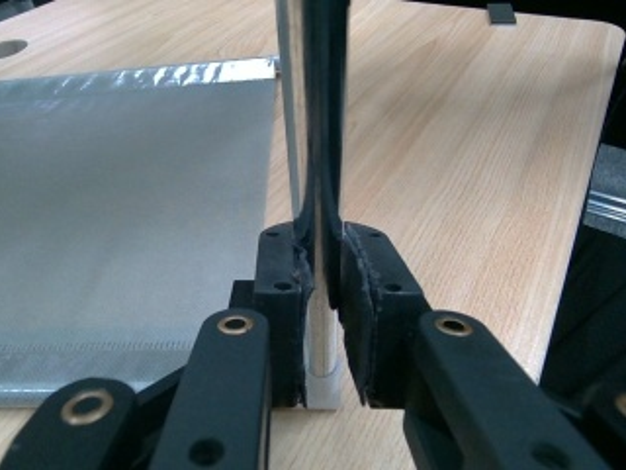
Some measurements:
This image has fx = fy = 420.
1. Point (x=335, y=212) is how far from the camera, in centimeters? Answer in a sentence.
The depth of point (x=335, y=212) is 8.7 cm.
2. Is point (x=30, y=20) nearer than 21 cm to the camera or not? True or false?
false
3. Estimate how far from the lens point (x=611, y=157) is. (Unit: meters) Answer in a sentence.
Seen from the camera, point (x=611, y=157) lies at a depth of 1.312 m.
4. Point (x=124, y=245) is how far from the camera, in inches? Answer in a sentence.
Point (x=124, y=245) appears at a camera distance of 8.1 in.
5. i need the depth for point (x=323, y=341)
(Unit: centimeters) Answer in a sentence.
Measured from the camera, point (x=323, y=341) is 10.3 cm away.
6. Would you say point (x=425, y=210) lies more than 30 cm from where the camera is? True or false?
false
